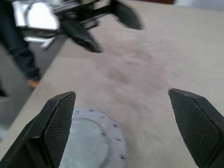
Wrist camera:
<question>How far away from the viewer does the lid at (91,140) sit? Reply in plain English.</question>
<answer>The camera is separated from the lid at (91,140) by 16.1cm.</answer>
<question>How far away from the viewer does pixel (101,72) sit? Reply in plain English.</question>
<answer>The camera is separated from pixel (101,72) by 26.1cm.</answer>
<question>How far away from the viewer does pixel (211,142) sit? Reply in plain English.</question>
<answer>The camera is separated from pixel (211,142) by 6.0cm.</answer>
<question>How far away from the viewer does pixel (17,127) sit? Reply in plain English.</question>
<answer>The camera is separated from pixel (17,127) by 18.8cm.</answer>
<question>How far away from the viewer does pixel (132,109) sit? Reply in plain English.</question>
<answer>The camera is separated from pixel (132,109) by 20.6cm.</answer>
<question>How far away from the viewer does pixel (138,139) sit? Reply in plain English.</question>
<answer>The camera is separated from pixel (138,139) by 17.8cm.</answer>
